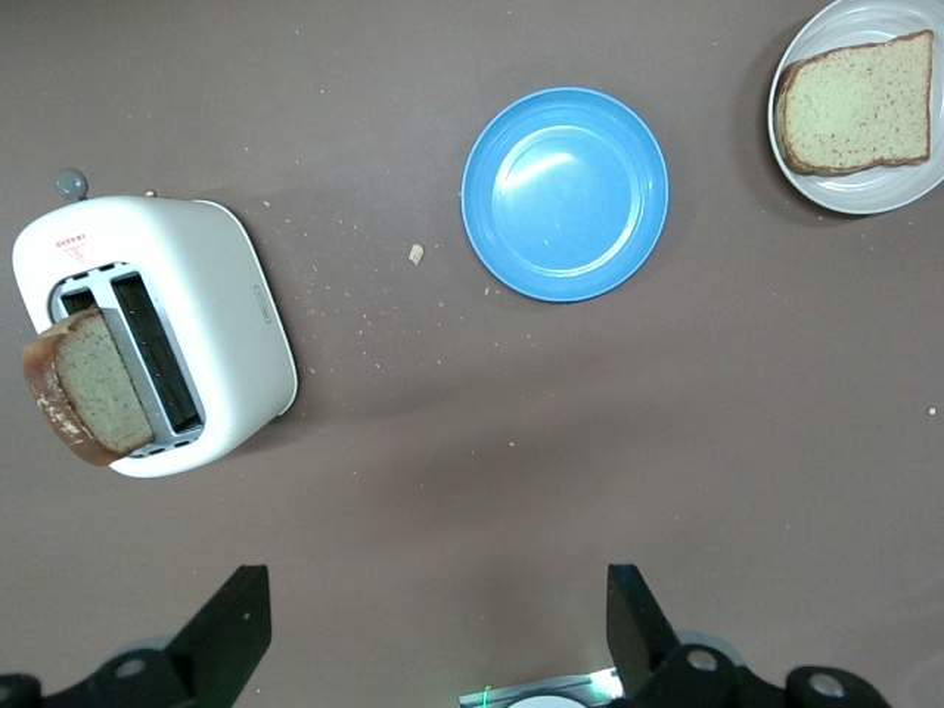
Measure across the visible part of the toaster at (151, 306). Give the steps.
Real span ≈ 21.5 cm
Edges: (105, 197), (215, 458)
Apparent span = √((215 - 105)² + (458 - 197)²) = 283 px
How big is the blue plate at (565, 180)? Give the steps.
Real span ≈ 20.1 cm
Edges: (564, 87), (564, 301)
Apparent span = 301 - 87 = 214 px
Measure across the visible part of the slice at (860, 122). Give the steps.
Real span ≈ 10.9 cm
Edges: (849, 48), (867, 166)
Apparent span = √((867 - 849)² + (166 - 48)²) = 119 px
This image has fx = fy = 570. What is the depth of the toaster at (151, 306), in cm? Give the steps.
Depth = focal length × real span / apparent span = 570 × 21.5 / 283 = 43.3 cm
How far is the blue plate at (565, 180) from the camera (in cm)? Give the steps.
Depth = focal length × real span / apparent span = 570 × 20.1 / 214 = 53.5 cm
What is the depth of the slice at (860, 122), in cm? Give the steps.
Depth = focal length × real span / apparent span = 570 × 10.9 / 119 = 52.2 cm
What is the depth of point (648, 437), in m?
0.62
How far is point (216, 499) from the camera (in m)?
0.64
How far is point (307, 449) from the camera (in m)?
0.63
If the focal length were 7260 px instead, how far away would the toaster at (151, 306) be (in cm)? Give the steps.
Depth = focal length × real span / apparent span = 7260 × 21.5 / 283 = 551.6 cm
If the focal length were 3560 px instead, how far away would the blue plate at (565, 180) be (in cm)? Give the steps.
Depth = focal length × real span / apparent span = 3560 × 20.1 / 214 = 334.4 cm
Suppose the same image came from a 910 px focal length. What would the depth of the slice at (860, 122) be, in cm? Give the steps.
Depth = focal length × real span / apparent span = 910 × 10.9 / 119 = 83.4 cm
